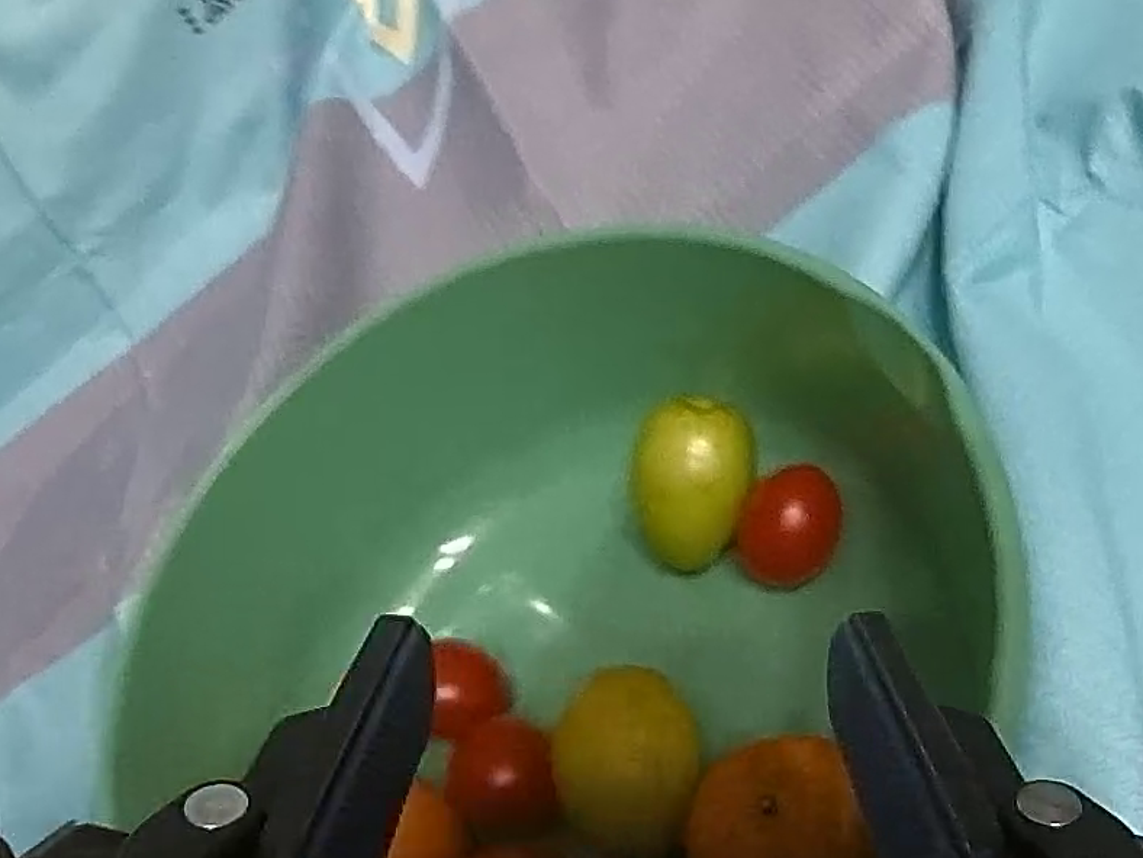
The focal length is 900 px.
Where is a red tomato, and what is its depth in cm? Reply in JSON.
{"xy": [789, 521], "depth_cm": 21.6}
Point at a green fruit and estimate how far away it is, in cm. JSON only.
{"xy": [694, 449], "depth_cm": 22.6}
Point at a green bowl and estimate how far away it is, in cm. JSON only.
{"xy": [443, 469], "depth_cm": 25.7}
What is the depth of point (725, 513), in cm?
22.7
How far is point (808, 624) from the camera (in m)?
0.22
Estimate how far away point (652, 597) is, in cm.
24.3
